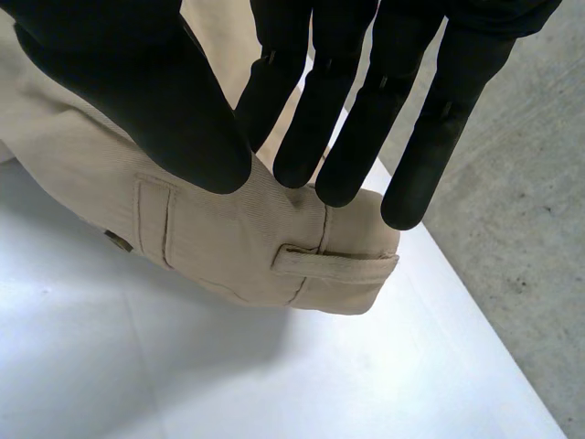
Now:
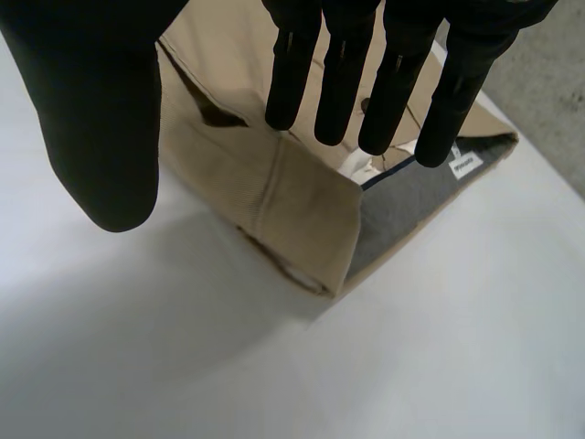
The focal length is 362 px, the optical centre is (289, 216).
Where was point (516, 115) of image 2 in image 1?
[472, 282]
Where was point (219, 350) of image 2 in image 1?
out of view
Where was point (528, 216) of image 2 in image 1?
[470, 408]
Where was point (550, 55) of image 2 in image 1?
[501, 240]
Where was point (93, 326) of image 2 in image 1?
out of view
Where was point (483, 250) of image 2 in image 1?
out of view
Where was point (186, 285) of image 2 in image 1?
out of view
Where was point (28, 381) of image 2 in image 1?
out of view
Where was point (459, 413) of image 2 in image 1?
out of view
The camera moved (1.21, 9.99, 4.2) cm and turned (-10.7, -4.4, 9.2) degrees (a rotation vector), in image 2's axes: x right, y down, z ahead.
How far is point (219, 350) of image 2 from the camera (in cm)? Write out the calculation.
Match in image 1: out of view, so can't triangulate
Estimated depth ~ 14.0 cm
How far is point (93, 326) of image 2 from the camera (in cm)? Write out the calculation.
Match in image 1: out of view, so can't triangulate
Estimated depth ~ 12.5 cm
